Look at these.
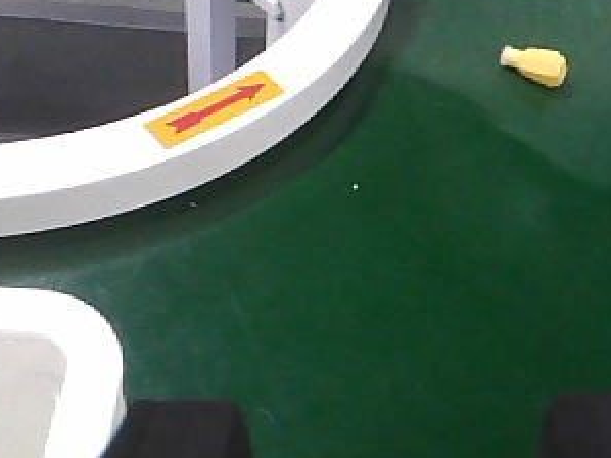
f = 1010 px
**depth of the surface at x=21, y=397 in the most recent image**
290 millimeters

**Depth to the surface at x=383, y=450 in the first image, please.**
502 millimeters

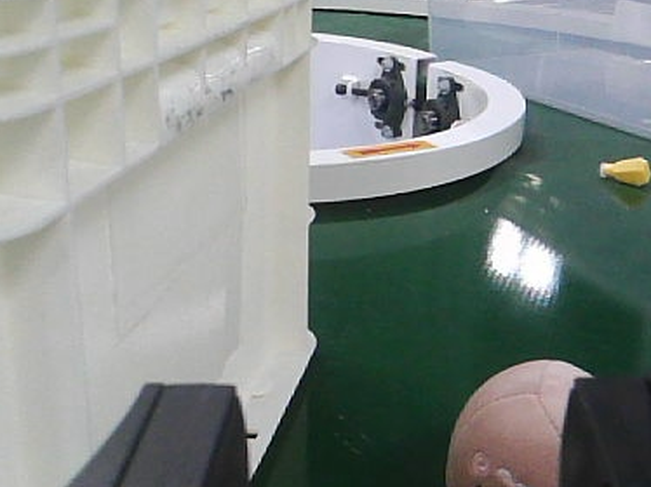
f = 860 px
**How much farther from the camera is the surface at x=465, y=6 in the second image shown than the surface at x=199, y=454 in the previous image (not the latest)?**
1046 millimeters

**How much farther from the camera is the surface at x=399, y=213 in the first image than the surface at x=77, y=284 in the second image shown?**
380 millimeters

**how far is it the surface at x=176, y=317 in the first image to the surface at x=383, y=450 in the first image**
130 millimeters

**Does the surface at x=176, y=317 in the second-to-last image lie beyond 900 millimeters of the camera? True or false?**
false

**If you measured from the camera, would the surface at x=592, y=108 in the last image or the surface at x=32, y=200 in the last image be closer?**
the surface at x=32, y=200 in the last image

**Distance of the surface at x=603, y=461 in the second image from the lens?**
96 millimeters

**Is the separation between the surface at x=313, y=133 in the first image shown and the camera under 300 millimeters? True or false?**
false

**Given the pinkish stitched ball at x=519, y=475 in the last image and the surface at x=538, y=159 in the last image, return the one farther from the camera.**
the surface at x=538, y=159 in the last image

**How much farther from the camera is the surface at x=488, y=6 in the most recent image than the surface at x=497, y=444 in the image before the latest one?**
600 millimeters

